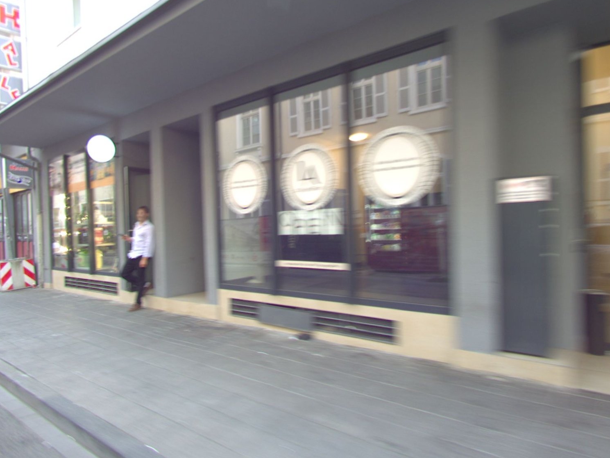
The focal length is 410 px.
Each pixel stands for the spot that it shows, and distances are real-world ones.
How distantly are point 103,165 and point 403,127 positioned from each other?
6377 millimetres

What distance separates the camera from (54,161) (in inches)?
385

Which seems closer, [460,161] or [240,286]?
[460,161]

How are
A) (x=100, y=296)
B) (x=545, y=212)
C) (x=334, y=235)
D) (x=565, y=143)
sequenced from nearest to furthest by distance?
(x=545, y=212)
(x=565, y=143)
(x=334, y=235)
(x=100, y=296)

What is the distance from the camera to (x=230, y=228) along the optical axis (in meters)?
6.27

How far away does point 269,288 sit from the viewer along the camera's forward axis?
19.6 feet

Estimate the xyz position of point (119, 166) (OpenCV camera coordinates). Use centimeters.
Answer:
(-362, -119, 772)

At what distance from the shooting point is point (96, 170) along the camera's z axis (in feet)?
27.2

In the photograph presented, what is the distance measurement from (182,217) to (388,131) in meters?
4.16

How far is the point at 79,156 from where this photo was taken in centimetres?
876

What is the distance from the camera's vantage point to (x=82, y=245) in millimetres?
10490

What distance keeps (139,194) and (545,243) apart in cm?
771

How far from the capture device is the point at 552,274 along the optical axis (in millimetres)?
3604

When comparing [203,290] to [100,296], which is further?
[100,296]

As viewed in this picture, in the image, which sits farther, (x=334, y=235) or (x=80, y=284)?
(x=80, y=284)

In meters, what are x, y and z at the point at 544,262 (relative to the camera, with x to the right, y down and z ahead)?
(2.03, 0.28, 3.63)

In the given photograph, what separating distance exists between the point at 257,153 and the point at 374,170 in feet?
9.21

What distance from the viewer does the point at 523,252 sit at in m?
3.73

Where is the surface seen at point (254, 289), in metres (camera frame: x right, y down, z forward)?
(-0.83, 0.95, 6.53)

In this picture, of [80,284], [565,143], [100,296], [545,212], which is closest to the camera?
[545,212]

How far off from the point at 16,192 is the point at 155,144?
7654mm

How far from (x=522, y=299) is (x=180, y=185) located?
5460mm

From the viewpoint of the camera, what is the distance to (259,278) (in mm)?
6787
